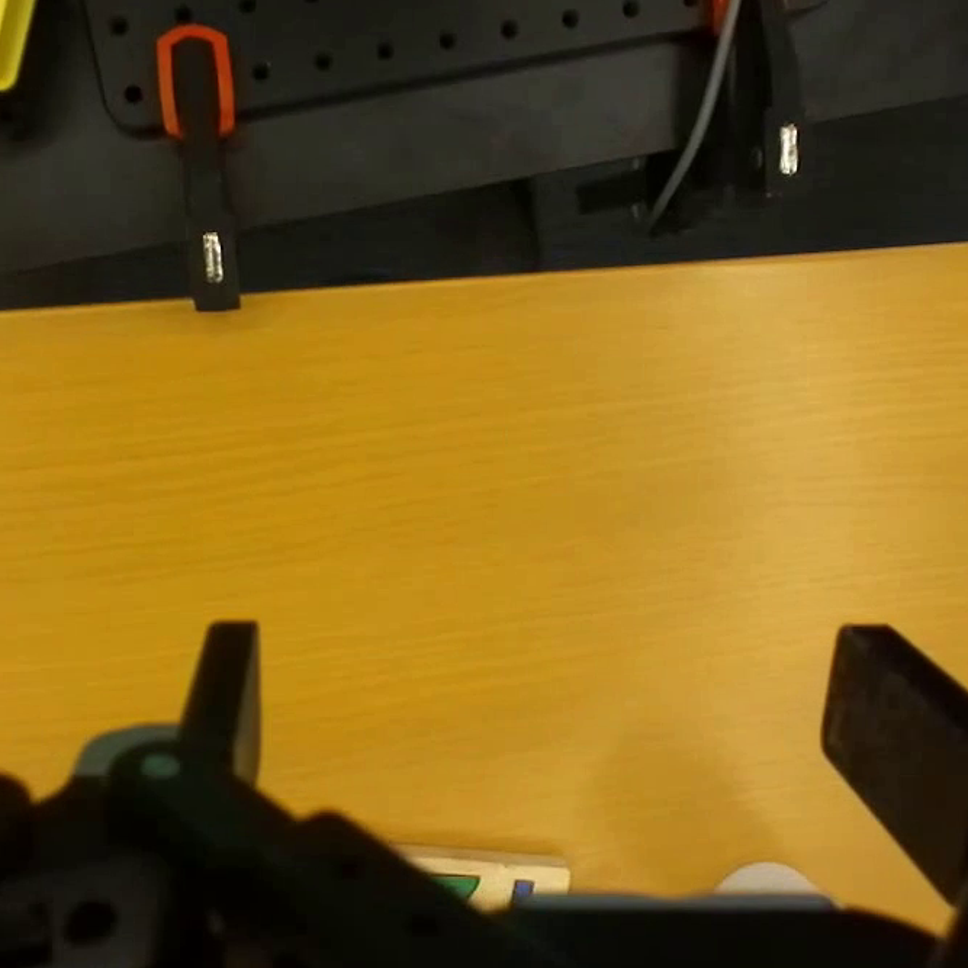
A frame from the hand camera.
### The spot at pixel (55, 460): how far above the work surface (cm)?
0.0 cm.

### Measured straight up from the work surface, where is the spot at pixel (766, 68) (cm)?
3.3 cm.

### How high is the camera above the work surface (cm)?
46.5 cm.

